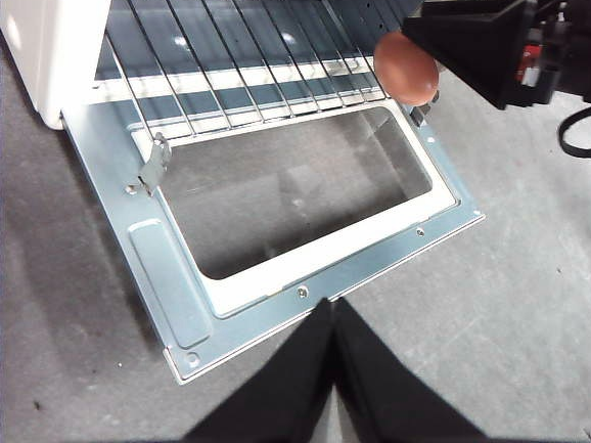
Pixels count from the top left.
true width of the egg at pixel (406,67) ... 4 centimetres.
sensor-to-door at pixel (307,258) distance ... 30 centimetres.
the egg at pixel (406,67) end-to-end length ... 6 centimetres.
